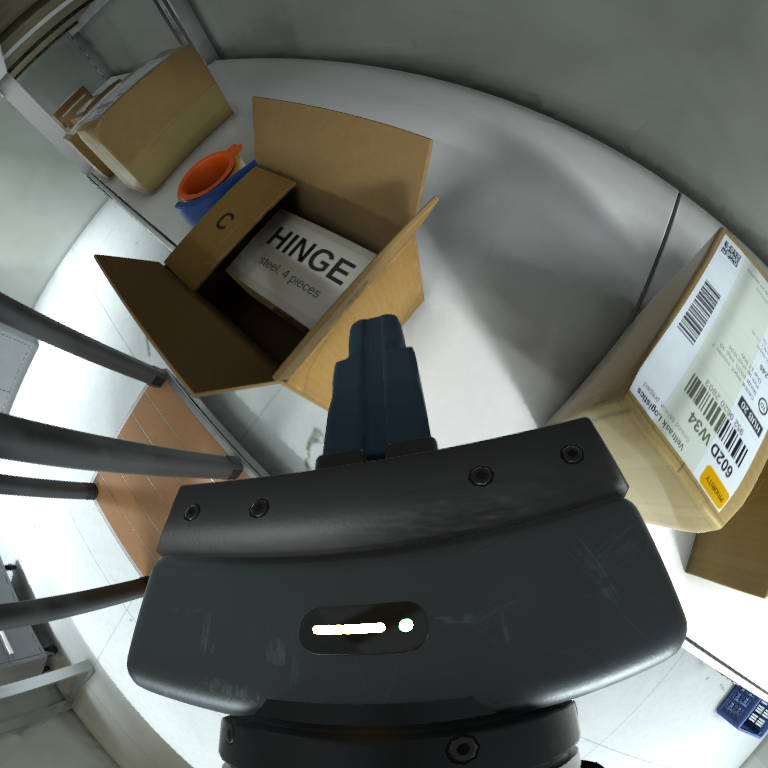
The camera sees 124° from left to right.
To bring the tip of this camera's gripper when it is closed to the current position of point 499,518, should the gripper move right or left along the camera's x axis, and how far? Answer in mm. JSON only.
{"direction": "right", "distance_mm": 20}

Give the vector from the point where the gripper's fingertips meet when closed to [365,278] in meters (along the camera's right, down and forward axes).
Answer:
(-0.007, -0.032, 0.008)

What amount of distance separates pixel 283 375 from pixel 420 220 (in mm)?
103

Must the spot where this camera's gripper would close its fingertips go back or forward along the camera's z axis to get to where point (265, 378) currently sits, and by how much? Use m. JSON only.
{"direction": "forward", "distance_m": 0.040}

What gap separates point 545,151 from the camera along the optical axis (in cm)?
33.9

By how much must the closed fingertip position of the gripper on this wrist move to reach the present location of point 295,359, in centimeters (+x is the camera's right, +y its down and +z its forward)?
(-3.8, 0.6, 0.2)

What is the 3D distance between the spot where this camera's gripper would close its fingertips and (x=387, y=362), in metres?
0.041

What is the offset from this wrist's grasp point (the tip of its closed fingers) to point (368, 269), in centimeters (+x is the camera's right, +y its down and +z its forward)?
(-0.6, -3.5, 0.3)

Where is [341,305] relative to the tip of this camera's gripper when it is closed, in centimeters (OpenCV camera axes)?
(-1.8, -1.9, 0.6)

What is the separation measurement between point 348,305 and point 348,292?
4.1 cm

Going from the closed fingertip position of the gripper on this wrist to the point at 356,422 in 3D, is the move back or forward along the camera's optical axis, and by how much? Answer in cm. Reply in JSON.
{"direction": "back", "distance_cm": 5.9}

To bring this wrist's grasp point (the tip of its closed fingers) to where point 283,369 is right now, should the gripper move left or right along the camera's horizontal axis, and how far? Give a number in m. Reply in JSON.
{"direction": "left", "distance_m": 0.042}

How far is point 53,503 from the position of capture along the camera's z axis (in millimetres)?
1116

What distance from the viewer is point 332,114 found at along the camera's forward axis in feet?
0.608

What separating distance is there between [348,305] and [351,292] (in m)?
0.040

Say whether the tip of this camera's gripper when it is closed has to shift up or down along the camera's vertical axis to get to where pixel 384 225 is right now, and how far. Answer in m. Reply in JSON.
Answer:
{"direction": "up", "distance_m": 0.094}

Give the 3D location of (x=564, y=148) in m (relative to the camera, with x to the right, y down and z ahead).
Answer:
(0.227, -0.296, 0.337)

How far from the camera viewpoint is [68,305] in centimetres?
141.1

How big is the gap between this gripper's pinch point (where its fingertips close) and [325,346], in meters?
0.076

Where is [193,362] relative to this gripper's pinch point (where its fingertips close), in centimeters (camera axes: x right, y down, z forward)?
(-9.6, 0.6, 1.1)
